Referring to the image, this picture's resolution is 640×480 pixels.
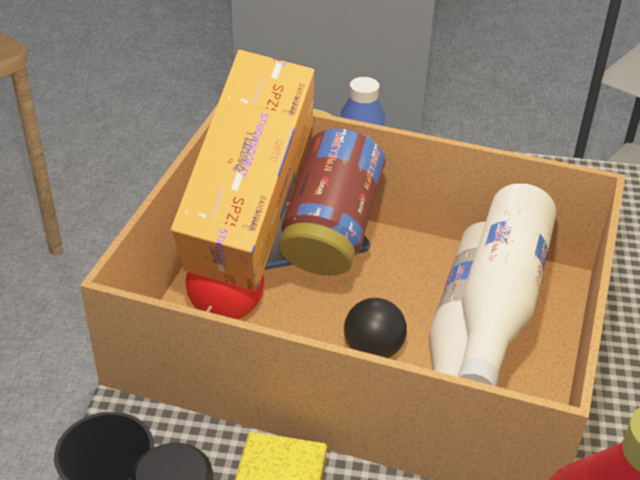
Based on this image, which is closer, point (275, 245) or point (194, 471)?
point (194, 471)

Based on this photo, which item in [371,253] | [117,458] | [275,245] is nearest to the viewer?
[117,458]

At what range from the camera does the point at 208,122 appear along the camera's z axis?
0.95 metres

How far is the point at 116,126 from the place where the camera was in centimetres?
230.7

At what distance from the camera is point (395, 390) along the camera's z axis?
726mm

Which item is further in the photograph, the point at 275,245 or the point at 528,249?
the point at 275,245

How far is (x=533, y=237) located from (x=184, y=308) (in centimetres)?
30.6

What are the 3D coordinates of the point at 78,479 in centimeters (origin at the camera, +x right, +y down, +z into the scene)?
(-17.9, 17.8, 71.8)

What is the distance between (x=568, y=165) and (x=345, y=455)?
1.126ft

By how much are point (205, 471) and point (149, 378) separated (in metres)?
0.21

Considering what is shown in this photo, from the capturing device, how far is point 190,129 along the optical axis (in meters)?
2.30

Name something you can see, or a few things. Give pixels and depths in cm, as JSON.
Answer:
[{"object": "ball", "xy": [375, 327], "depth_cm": 83.4}, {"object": "jar", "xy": [332, 202], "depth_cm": 83.8}]

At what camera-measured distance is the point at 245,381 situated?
0.78 meters

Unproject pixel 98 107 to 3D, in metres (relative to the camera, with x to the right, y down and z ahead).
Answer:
(-0.543, -0.325, 2.368)

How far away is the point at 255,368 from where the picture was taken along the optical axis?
2.505 ft

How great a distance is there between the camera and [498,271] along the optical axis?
2.601ft

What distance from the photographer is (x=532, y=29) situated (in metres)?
2.71

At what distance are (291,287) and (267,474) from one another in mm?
238
